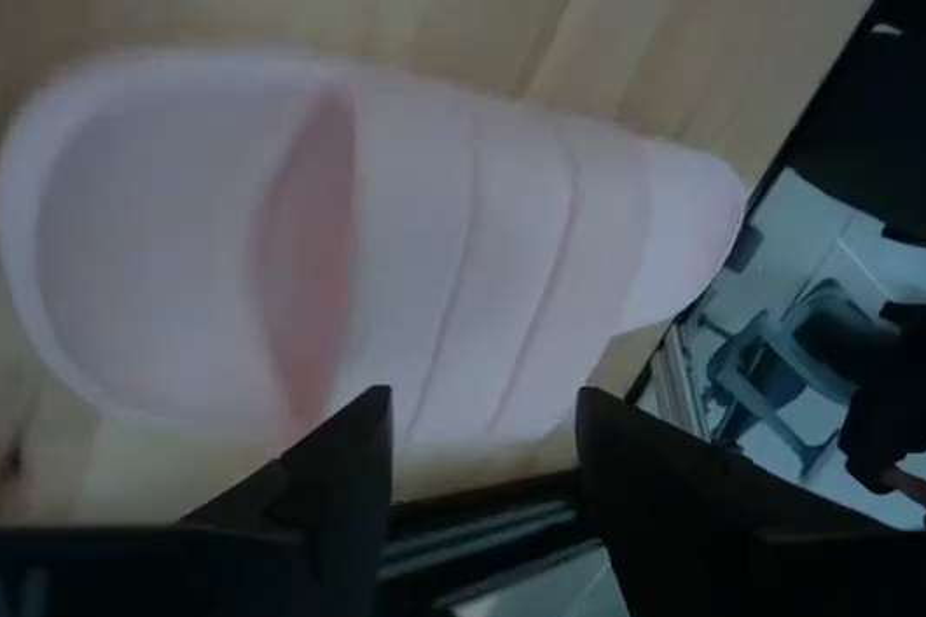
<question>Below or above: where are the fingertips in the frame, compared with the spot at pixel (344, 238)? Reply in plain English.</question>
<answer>The fingertips appear below the spot at pixel (344, 238) in the frame.</answer>
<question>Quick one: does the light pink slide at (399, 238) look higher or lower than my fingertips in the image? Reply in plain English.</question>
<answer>The light pink slide at (399, 238) is higher in the image.</answer>
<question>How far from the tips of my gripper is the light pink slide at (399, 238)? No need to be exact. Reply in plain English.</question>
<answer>Something like 4 cm.</answer>
